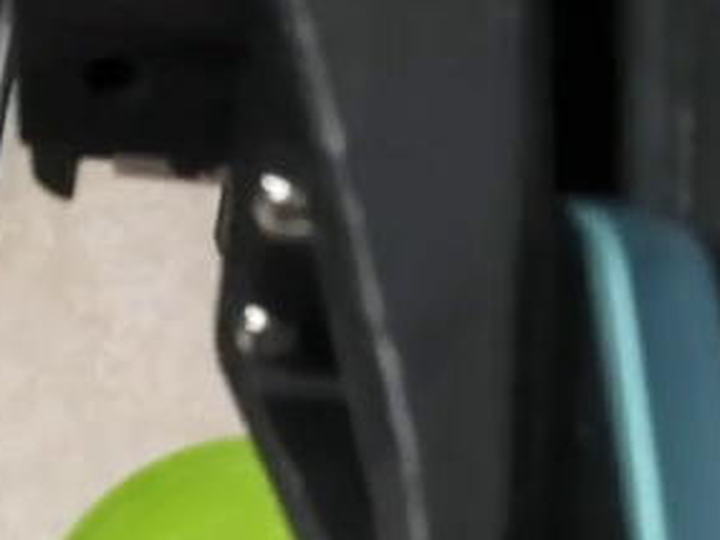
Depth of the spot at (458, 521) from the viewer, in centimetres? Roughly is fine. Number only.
9
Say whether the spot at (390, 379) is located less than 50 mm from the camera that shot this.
no
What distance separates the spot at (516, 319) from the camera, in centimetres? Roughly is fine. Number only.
9
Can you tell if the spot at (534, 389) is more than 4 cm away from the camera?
yes
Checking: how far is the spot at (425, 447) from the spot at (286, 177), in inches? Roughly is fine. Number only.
1
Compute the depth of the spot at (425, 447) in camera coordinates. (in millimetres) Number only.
90
